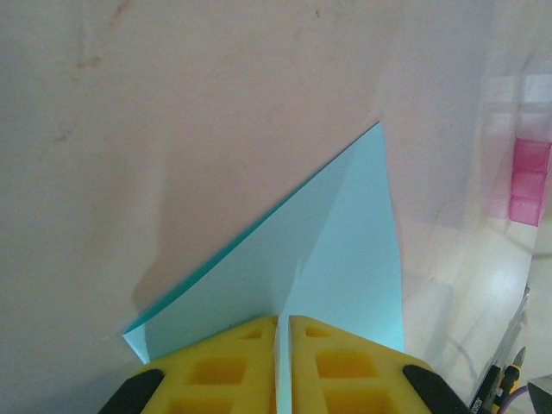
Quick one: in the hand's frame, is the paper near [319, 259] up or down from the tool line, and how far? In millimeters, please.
12 mm up
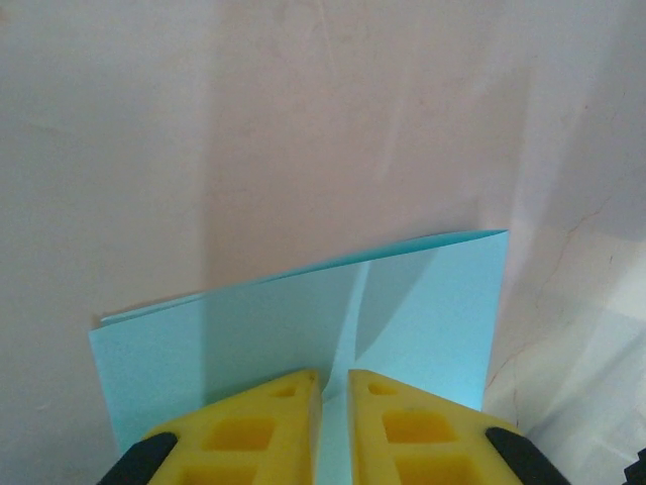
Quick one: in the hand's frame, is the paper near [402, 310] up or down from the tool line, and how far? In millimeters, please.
12 mm up
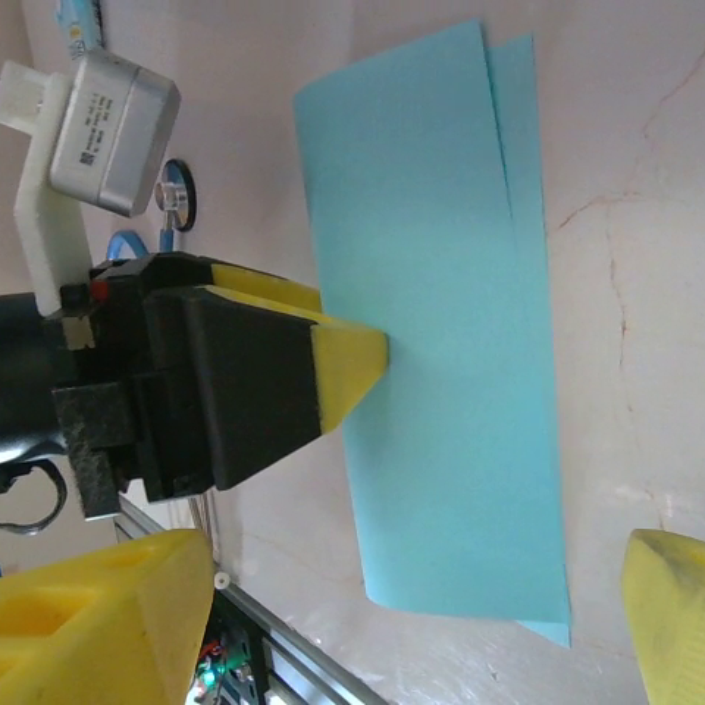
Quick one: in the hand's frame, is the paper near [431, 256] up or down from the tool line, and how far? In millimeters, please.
9 mm up
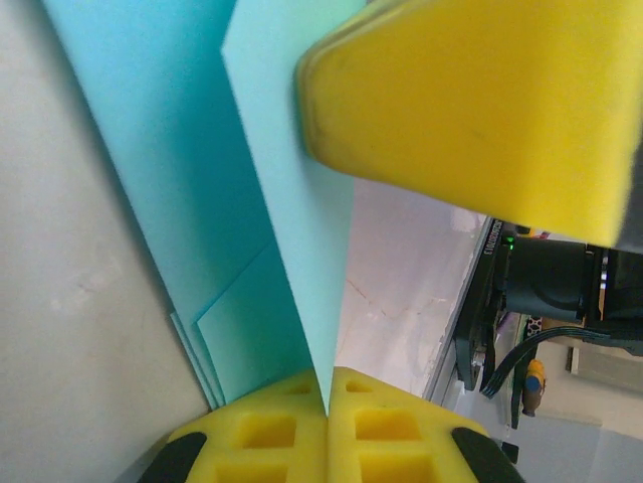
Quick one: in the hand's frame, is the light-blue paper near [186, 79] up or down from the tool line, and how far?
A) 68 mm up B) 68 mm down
A)
